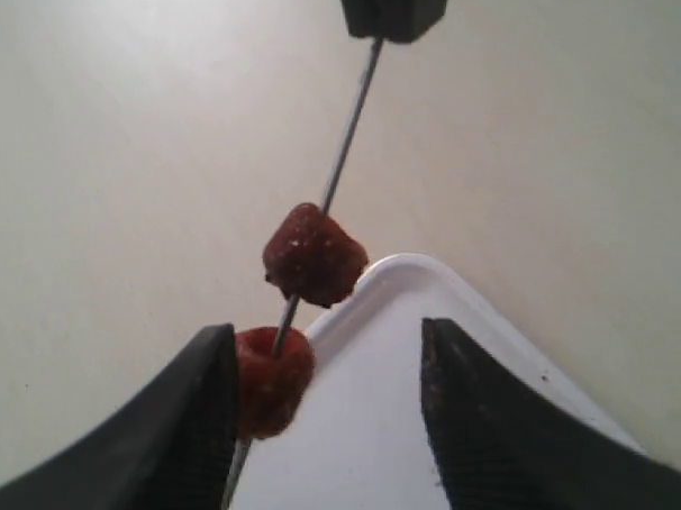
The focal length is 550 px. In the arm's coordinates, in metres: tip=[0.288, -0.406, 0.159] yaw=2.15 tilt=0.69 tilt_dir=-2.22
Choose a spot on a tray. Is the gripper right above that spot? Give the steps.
Tray: at (355, 451)
Going straight down, the gripper lands at: (413, 372)
Gap right in the picture ~ -0.031 m
Gap up in the picture ~ -0.038 m
Picture right, in the arm's axes = (cos(yaw), sin(yaw)) = (cos(2.15), sin(2.15)) = (-0.547, 0.837)
Picture up, in the arm's axes = (-sin(yaw), cos(yaw)) = (-0.837, -0.547)
Move = gap right * picture right + gap up * picture up = -0.031 * (-0.547, 0.837) + (-0.038) * (-0.837, -0.547) = (0.049, -0.005) m
New position = tip + move = (0.288, -0.406) + (0.049, -0.005) = (0.337, -0.411) m
Length of the move = sqrt(0.049**2 + (-0.005)**2) = 0.049 m
Lined up (within 0.02 m)? 0.049 >= 0.02, so no
